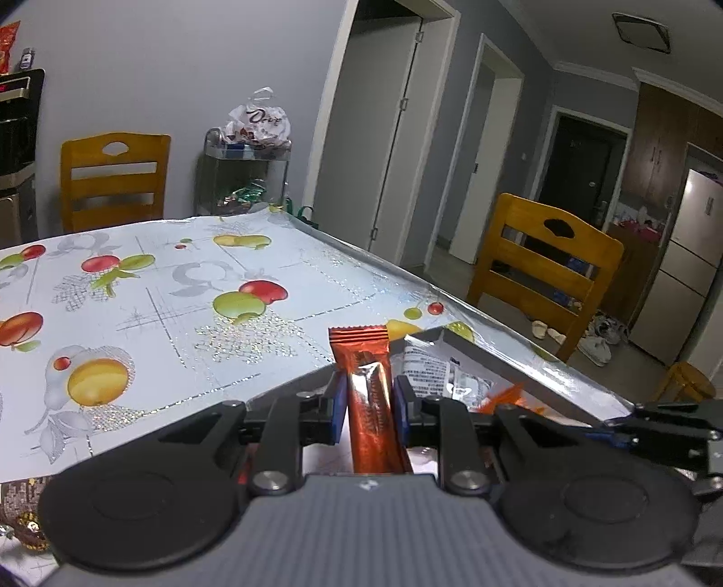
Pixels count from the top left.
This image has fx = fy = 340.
- Is pixel <482, 64> or is the foil tablecloth at <344, 289> the farther one from the camera?
- Pixel <482, 64> is deeper.
- What depth would a depth sensor at the camera report for the shiny orange stick wrapper at <373, 407>?
- 0.14 meters from the camera.
- Please report the distance between the lens and pixel <373, 248>.
- Close to 2.61 meters.
- How far is pixel <449, 258> from me, looking through this camera?
- It's 3.26 meters away.
